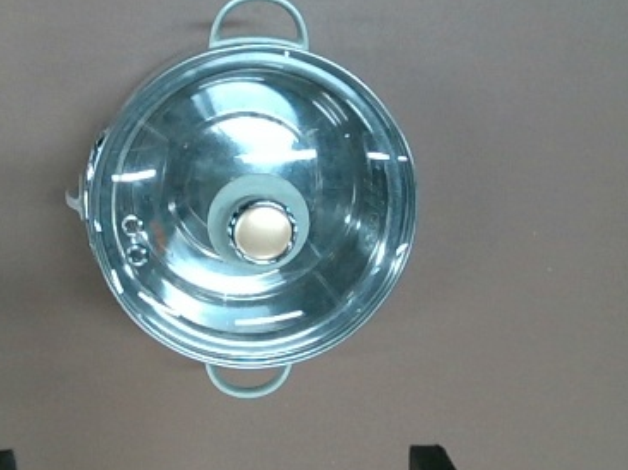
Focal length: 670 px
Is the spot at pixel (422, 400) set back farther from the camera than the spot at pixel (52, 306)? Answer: Yep.
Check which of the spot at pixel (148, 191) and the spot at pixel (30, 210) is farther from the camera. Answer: The spot at pixel (30, 210).
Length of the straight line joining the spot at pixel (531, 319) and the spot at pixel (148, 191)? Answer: 415 millimetres.
